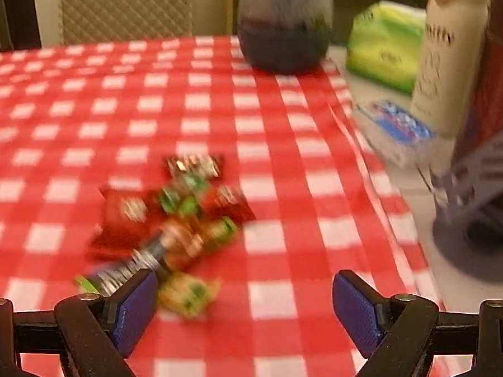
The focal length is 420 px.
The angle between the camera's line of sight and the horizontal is 38 degrees.
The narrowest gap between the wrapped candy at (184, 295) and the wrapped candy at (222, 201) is 55 millimeters.
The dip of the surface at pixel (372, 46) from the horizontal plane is 65 degrees.
